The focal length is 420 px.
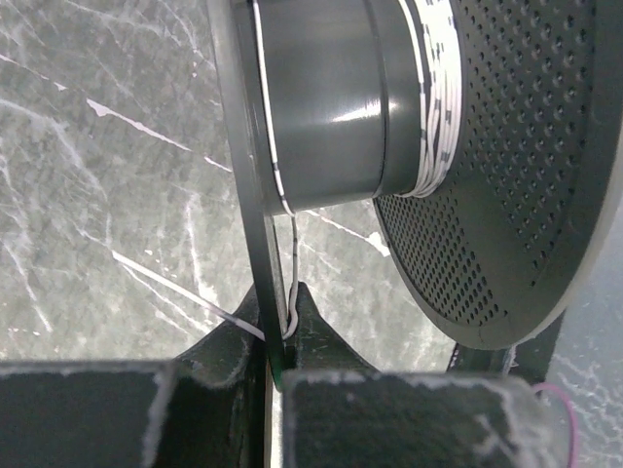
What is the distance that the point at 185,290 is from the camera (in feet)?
1.25

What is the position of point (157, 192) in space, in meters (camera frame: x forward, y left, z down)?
(0.381, 0.141, -0.038)

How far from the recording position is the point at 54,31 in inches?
14.56

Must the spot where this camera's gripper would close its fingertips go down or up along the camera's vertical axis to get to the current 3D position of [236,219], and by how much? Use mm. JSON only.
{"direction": "up", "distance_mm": 32}

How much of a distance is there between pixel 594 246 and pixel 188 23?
416mm

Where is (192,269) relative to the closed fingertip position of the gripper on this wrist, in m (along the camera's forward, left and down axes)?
(0.234, 0.101, 0.014)

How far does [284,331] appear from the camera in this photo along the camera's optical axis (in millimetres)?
96

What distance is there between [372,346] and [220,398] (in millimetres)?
399

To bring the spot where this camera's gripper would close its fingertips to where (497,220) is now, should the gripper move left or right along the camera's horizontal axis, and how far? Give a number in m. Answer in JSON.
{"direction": "right", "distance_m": 0.063}

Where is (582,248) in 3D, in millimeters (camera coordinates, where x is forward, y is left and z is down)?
(95, -61, 3)

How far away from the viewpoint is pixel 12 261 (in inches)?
13.52

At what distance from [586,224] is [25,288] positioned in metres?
0.39

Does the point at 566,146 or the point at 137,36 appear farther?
the point at 137,36

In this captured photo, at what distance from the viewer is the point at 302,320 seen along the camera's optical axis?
10.2 centimetres

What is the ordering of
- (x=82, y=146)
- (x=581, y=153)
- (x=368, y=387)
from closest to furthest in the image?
(x=368, y=387), (x=581, y=153), (x=82, y=146)

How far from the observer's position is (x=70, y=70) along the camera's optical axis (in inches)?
14.59

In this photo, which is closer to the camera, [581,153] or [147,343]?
[581,153]

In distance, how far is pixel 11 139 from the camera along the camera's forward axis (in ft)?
1.15

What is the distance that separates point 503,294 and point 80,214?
35.2cm

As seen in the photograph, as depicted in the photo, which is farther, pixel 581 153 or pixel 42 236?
pixel 42 236

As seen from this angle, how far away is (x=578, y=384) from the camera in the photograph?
48.7 centimetres

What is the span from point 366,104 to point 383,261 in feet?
1.06

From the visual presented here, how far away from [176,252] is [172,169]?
77 millimetres

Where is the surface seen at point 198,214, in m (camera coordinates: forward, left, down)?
(0.390, 0.106, -0.018)

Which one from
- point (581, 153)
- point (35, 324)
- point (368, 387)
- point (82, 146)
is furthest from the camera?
point (82, 146)

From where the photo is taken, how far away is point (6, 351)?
336 millimetres

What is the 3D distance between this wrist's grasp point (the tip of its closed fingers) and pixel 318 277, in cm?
26.9
